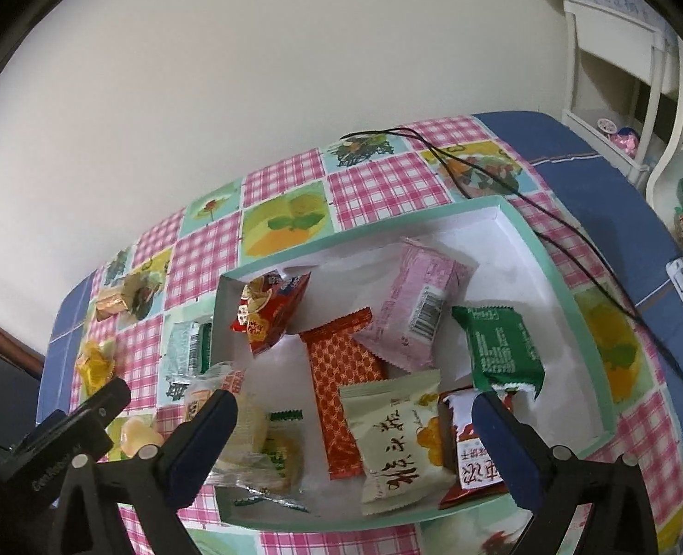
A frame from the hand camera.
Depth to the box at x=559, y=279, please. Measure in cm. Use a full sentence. The distance between the lens and the box at x=559, y=279 is 17.3 cm.
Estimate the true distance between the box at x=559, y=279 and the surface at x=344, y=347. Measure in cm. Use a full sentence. Going straight from the box at x=559, y=279 to the surface at x=344, y=347 covers 17.8 cm.
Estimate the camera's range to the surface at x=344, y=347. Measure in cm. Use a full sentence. From the lens, the surface at x=344, y=347 is about 20.5 cm away.
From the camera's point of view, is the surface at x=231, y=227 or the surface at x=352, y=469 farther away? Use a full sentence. From the camera's viewpoint, the farther of the surface at x=352, y=469 and the surface at x=231, y=227 is the surface at x=231, y=227.
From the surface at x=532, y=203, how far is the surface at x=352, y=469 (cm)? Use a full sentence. The real-world distance between the surface at x=532, y=203 and the surface at x=352, y=469 is approximately 29.5 cm.
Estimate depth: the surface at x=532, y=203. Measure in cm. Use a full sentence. The surface at x=532, y=203 has a depth from the camera of 24.0 cm.
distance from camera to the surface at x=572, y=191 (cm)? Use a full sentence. The camera is separated from the surface at x=572, y=191 by 25.0 cm.
